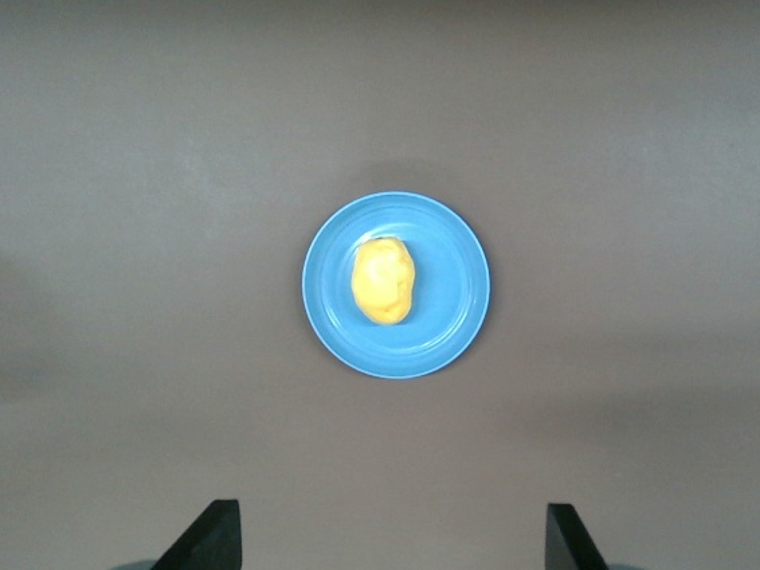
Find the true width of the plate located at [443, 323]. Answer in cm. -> 20.1 cm
